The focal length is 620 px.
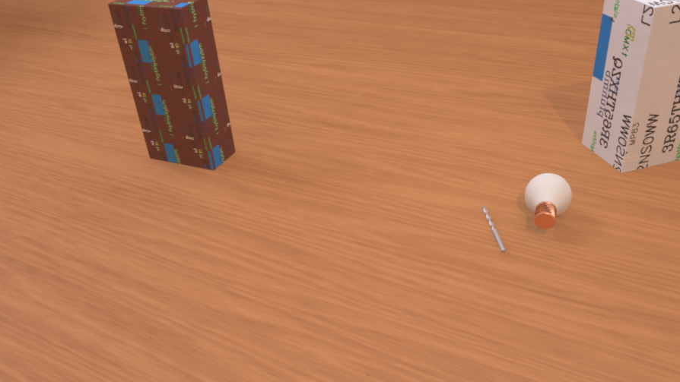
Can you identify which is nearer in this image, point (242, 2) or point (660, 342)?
point (660, 342)

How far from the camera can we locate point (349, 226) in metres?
0.54

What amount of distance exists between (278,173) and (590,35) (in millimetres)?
551

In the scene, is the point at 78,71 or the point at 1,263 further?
the point at 78,71

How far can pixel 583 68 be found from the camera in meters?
0.80

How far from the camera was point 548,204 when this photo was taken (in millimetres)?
505

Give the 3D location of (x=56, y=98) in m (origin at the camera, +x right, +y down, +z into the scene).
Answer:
(-0.388, -0.127, 0.845)

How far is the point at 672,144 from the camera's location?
0.58 meters

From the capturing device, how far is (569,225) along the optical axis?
1.718 feet

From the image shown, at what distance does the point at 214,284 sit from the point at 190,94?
207mm

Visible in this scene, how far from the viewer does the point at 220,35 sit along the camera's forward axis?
3.370 ft

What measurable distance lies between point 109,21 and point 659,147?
96.0 cm

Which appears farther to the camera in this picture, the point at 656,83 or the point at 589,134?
the point at 589,134

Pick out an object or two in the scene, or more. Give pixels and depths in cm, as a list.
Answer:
- bulb (548, 198): 50.8 cm
- box (175, 79): 60.0 cm

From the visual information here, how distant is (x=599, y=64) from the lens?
0.58 m

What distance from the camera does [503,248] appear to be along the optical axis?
49.7cm

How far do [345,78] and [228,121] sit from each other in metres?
0.23

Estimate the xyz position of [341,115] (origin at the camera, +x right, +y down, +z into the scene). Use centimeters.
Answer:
(0.2, -9.0, 73.5)
